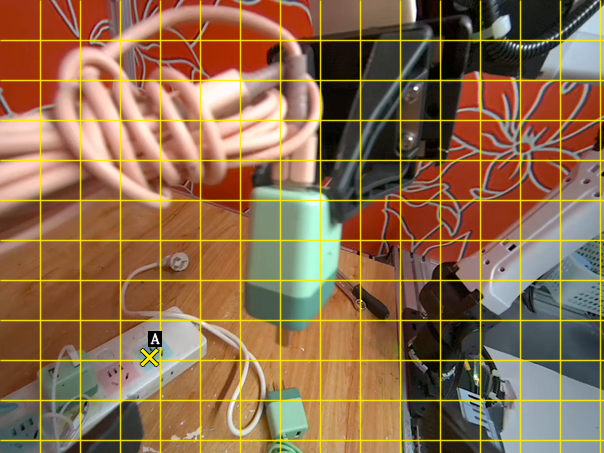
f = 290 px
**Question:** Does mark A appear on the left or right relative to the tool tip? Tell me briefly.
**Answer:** Left, as far as I can tell.

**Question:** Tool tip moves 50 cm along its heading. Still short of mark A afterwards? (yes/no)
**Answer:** No

